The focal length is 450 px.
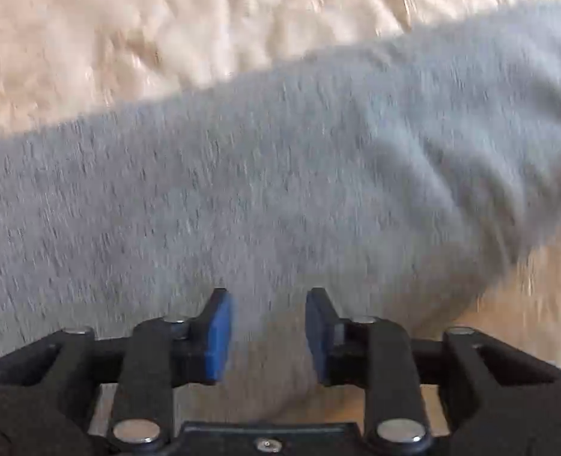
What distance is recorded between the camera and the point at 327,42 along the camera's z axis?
0.989 feet

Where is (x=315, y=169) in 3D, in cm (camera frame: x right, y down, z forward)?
(2.1, -3.6, 26.9)

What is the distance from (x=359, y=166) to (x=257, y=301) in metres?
0.103

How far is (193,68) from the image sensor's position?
28.9 cm

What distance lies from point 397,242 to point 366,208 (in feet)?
0.090

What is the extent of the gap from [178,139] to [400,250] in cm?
15.2

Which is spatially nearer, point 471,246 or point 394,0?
point 471,246

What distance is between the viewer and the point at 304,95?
286mm

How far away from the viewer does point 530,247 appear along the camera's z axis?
260 mm

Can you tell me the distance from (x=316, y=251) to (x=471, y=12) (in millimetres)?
251

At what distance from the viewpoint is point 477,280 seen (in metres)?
0.253

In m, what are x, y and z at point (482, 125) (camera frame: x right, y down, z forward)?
(0.142, -0.070, 0.286)

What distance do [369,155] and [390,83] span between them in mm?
62

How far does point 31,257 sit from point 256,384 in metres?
0.154

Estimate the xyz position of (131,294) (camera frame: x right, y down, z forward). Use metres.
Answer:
(-0.084, 0.039, 0.244)

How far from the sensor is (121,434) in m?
0.061

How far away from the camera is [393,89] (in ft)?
0.954

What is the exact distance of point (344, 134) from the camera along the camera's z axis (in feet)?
0.911

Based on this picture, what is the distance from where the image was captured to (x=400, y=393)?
74 mm

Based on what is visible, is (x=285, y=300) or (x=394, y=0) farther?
(x=394, y=0)
